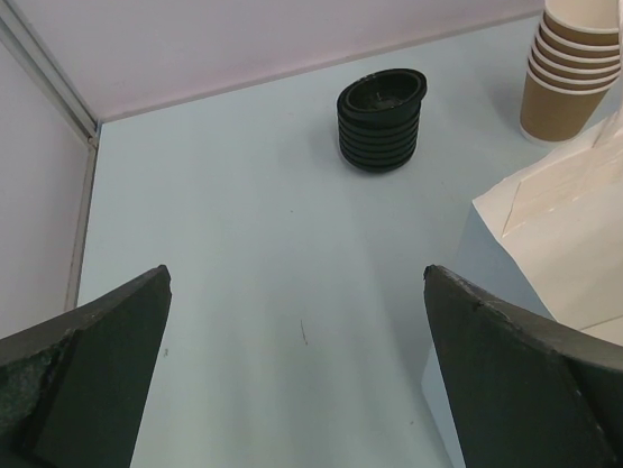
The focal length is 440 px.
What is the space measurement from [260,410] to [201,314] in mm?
116

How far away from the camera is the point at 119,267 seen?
19.58 inches

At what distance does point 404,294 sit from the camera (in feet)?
1.418

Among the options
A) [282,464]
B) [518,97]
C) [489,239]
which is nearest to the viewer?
[489,239]

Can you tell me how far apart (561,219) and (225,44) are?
52.5cm

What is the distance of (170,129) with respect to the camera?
0.614 m

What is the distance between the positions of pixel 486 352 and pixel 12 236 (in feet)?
1.683

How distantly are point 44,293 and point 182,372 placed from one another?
0.670 feet

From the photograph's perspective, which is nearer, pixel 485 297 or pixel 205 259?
pixel 485 297

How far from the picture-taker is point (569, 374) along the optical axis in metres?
0.071

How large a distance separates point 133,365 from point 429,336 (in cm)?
33.5

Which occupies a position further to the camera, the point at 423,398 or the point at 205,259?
the point at 205,259

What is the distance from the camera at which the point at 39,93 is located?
56.9 centimetres

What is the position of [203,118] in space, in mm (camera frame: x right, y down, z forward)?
(-154, -165, 617)

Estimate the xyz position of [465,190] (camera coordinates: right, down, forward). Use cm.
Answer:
(17.0, -4.9, 48.7)

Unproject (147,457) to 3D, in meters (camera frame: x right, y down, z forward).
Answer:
(-0.145, 0.197, 0.385)

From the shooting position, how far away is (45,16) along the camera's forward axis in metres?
0.534

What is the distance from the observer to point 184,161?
0.575 metres

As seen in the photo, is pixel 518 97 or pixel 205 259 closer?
pixel 205 259

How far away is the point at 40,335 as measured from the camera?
0.288ft

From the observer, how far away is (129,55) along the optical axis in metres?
0.596

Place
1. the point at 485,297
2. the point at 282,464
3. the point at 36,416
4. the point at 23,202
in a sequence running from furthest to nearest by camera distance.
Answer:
the point at 23,202
the point at 282,464
the point at 485,297
the point at 36,416

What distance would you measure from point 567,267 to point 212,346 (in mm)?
313
